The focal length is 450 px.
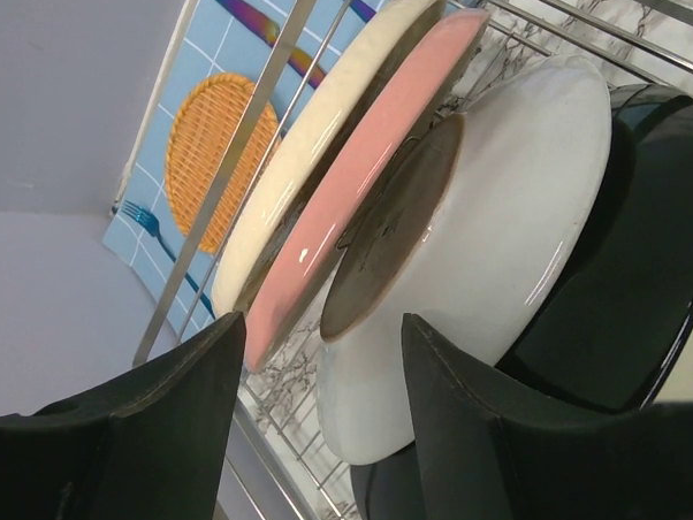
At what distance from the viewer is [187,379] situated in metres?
0.094

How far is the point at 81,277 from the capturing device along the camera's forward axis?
0.543m

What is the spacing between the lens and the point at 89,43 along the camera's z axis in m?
0.492

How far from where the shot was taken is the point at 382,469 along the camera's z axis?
0.187 meters

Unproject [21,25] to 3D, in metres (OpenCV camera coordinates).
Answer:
(-0.323, -0.233, 0.443)

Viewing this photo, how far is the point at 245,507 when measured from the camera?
43.3 cm

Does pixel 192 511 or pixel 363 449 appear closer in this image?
pixel 192 511

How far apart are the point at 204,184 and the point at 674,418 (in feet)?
1.617

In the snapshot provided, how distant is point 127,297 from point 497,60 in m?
0.492

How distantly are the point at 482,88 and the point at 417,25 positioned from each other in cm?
16.6

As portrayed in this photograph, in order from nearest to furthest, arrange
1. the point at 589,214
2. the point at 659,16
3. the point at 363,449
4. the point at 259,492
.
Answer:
the point at 589,214 < the point at 363,449 < the point at 659,16 < the point at 259,492

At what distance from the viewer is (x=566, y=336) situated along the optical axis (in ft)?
0.422

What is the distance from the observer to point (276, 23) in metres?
0.427

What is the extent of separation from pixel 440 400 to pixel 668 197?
0.093 meters

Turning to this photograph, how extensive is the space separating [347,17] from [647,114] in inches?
11.61

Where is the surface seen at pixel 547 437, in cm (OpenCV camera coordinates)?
(2.0, 1.8, 4.5)

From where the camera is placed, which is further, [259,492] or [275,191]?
[259,492]

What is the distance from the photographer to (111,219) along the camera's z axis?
0.658 metres

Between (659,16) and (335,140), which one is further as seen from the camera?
(659,16)

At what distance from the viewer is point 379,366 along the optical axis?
179 mm

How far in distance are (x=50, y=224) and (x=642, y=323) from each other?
66.3 cm

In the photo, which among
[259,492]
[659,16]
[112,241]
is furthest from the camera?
[112,241]

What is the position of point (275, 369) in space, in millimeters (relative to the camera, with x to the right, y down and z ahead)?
(-70, 109, 445)
